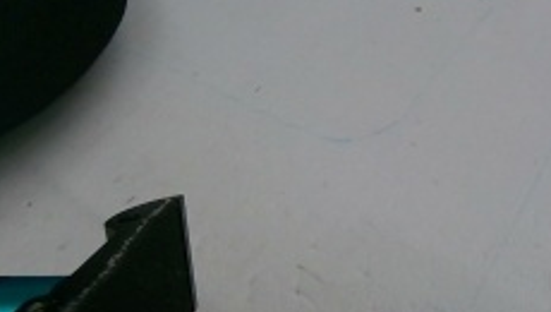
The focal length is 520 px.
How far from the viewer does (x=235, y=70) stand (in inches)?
11.58

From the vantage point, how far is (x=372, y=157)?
23.8cm

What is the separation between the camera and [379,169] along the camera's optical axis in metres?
0.233

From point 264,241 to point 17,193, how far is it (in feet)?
0.380

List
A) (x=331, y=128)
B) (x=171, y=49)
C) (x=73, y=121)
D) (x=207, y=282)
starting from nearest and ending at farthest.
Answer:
(x=207, y=282), (x=331, y=128), (x=73, y=121), (x=171, y=49)

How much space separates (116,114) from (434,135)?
0.160 meters

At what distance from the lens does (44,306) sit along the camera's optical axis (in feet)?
0.217

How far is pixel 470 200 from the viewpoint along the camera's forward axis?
0.704ft

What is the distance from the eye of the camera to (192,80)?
0.292m

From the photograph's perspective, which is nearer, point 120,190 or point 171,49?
point 120,190

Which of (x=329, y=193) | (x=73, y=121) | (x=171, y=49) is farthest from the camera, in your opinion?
(x=171, y=49)

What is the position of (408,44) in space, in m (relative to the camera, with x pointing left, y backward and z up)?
(-0.076, -0.295, 0.064)

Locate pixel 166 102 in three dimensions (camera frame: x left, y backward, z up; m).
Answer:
(0.055, -0.282, 0.027)

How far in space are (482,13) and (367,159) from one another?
142mm

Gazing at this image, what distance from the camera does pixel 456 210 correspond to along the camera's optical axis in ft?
0.697

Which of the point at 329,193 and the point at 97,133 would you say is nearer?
the point at 329,193

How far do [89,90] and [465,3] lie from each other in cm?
22.5

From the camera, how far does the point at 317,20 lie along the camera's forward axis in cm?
32.1

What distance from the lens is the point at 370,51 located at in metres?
0.294

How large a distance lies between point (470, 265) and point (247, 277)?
0.087m

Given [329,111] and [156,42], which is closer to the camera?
[329,111]

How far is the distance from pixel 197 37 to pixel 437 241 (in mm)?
190

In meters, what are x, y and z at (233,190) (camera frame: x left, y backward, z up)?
(0.018, -0.234, -0.016)
